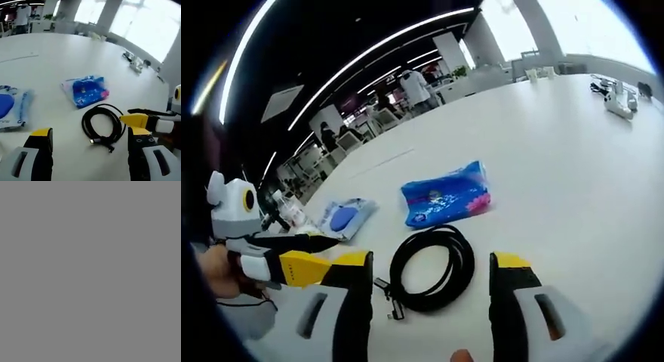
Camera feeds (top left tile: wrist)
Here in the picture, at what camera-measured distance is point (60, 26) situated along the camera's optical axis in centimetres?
152.4

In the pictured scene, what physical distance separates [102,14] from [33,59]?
10.369 feet

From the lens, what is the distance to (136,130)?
94mm

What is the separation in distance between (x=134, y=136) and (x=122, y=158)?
0.449 ft

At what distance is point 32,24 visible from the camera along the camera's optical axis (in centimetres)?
173.9

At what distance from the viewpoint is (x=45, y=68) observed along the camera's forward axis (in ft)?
0.99

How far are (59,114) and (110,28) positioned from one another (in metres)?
2.89

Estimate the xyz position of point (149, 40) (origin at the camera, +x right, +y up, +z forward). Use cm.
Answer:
(139.7, 117.9, 154.1)

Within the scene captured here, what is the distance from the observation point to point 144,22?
144.9 cm

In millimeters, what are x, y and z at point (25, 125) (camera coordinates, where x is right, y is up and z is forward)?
(-139, -75, 145)

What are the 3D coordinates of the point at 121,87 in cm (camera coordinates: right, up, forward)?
(13.6, 1.2, 38.1)

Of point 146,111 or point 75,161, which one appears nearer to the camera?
point 75,161

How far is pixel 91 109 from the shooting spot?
23.0cm

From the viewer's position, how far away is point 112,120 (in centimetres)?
23.3

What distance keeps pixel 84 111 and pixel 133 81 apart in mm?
389

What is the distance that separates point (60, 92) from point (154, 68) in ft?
7.00

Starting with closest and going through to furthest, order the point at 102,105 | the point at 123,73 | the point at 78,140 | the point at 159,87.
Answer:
1. the point at 78,140
2. the point at 102,105
3. the point at 123,73
4. the point at 159,87

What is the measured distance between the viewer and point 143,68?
872 millimetres

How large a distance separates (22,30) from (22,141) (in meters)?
2.84

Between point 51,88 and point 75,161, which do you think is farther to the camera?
point 51,88

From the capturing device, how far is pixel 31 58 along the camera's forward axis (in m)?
0.32

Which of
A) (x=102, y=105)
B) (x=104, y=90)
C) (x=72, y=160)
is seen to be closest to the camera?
(x=72, y=160)

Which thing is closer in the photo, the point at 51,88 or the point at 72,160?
the point at 72,160
